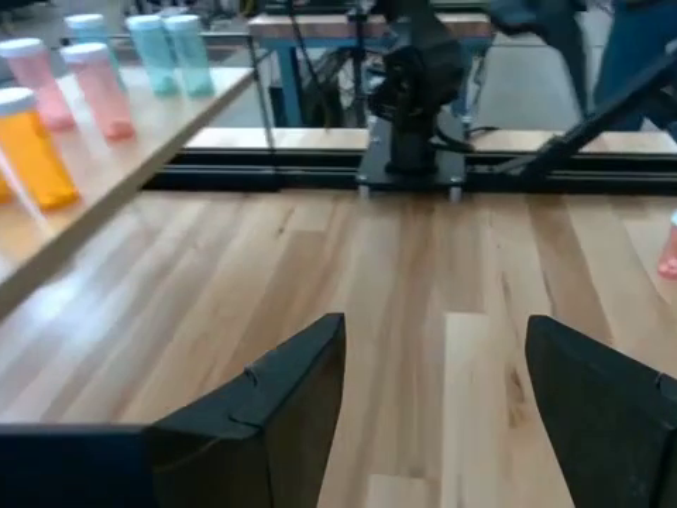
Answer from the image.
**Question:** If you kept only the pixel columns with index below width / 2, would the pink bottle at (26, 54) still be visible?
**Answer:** yes

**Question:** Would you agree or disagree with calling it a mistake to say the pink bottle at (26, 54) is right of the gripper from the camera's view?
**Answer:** agree

